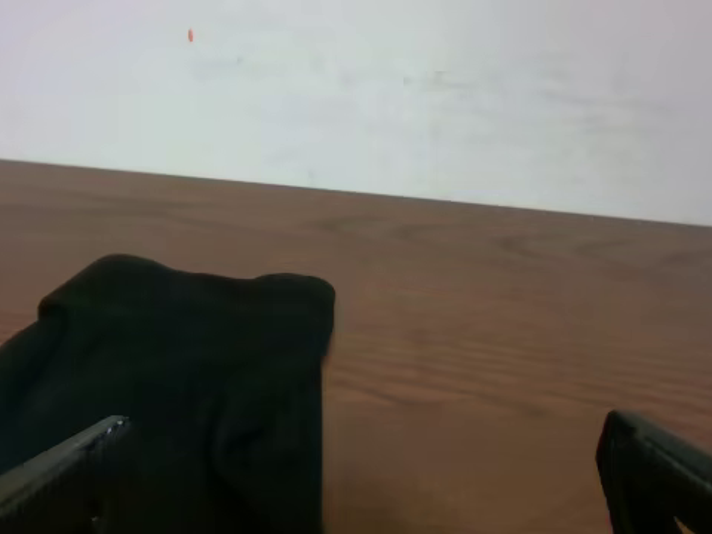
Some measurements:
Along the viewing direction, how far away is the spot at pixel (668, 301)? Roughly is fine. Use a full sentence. In this image, the depth of the spot at pixel (668, 301) is roughly 46 centimetres.
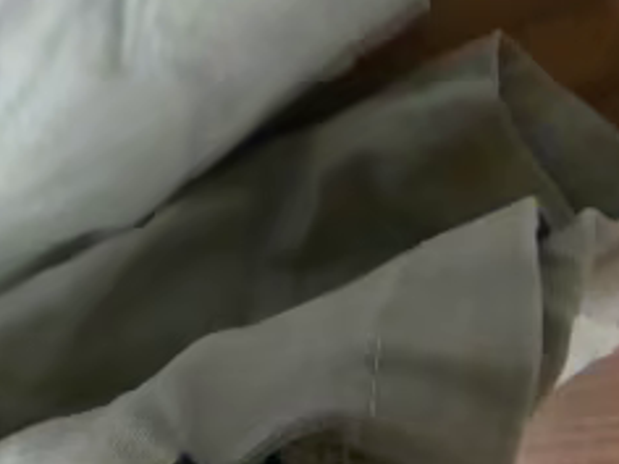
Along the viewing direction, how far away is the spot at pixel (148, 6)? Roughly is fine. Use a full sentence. In this image, the depth of the spot at pixel (148, 6) is roughly 23 centimetres.
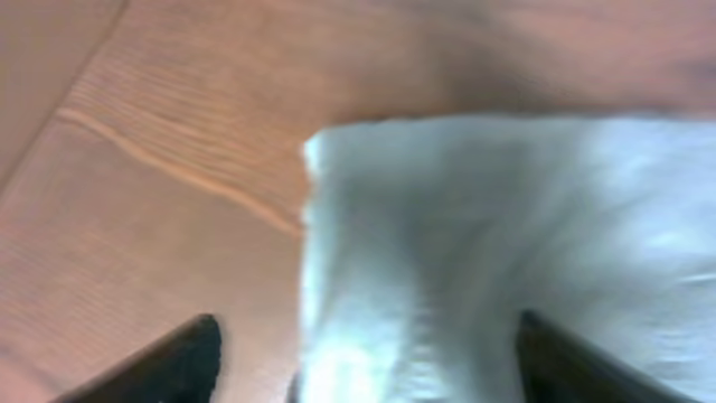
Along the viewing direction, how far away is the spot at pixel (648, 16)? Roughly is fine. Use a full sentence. In this image, the depth of the spot at pixel (648, 16) is roughly 31 centimetres.
